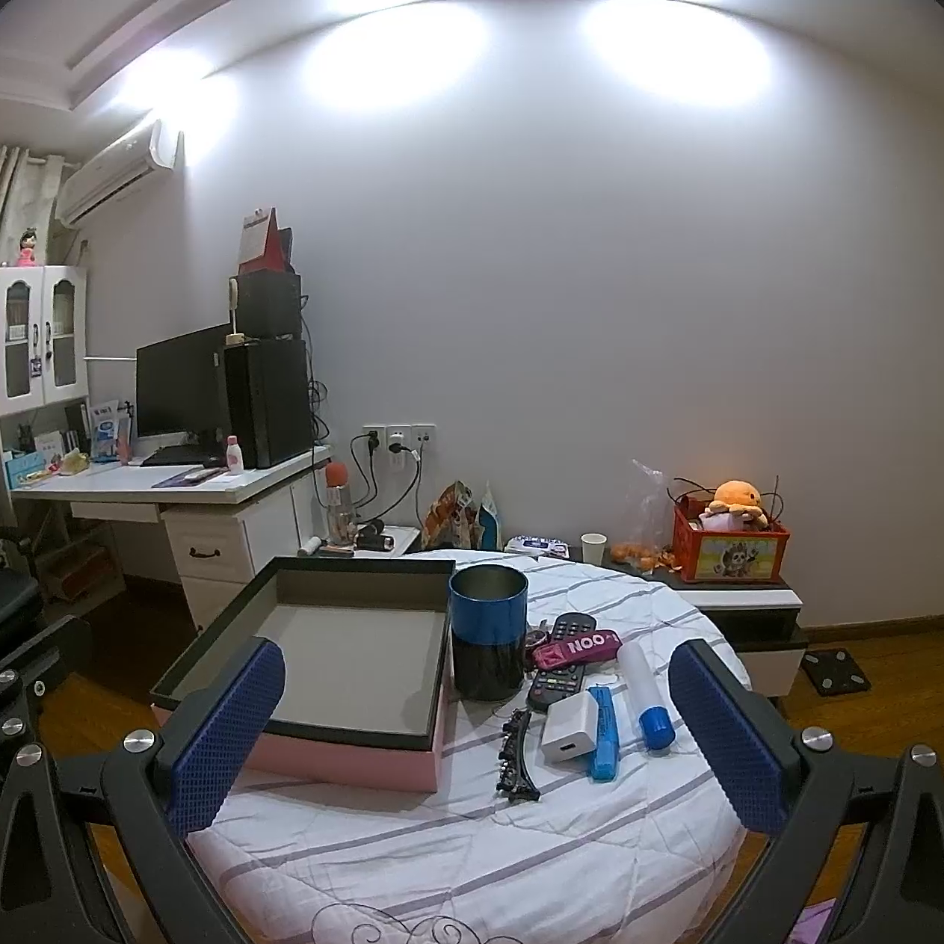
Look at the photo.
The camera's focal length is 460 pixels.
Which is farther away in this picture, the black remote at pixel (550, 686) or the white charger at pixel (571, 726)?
black remote
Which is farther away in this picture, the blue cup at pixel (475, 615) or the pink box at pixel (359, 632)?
pink box
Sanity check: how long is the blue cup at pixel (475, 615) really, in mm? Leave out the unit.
121
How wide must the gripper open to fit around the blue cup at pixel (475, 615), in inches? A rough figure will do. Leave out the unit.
2
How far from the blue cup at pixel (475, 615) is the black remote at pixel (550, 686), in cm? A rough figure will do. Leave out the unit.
10
